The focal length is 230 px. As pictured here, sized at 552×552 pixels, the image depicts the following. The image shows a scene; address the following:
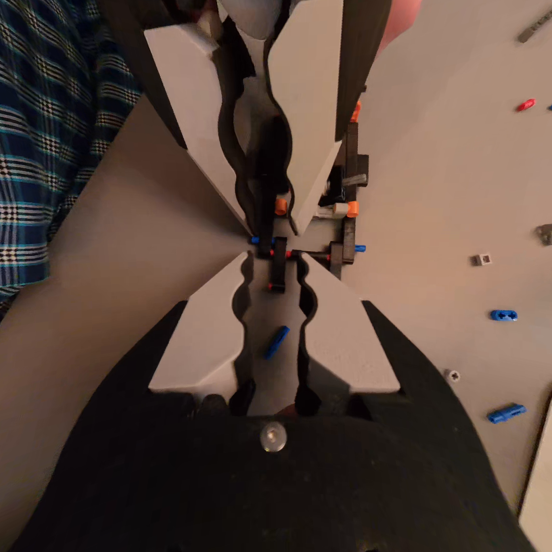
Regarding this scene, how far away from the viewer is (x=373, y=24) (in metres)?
0.070

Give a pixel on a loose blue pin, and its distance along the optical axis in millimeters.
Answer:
(276,342), 151 millimeters

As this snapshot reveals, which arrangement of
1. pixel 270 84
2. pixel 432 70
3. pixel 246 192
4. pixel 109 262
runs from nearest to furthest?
pixel 270 84 < pixel 246 192 < pixel 109 262 < pixel 432 70

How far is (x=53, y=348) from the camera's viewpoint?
149 millimetres

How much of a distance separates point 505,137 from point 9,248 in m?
0.329

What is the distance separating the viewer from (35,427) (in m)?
0.143

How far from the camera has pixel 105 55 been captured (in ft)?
0.552

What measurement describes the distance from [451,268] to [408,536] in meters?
0.174

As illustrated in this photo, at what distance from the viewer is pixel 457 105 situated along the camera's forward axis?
18.3 cm

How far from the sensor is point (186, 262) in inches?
6.31

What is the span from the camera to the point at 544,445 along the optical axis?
152 millimetres

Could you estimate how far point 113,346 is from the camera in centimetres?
15.1

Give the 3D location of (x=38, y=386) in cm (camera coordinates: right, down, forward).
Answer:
(-15.0, 7.0, 14.6)

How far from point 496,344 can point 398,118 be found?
18.2 cm

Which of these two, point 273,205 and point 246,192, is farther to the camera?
point 273,205

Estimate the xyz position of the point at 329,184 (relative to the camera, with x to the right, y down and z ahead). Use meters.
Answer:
(0.037, -0.063, 0.158)

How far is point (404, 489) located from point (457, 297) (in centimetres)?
16.4

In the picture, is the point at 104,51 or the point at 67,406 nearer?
the point at 67,406
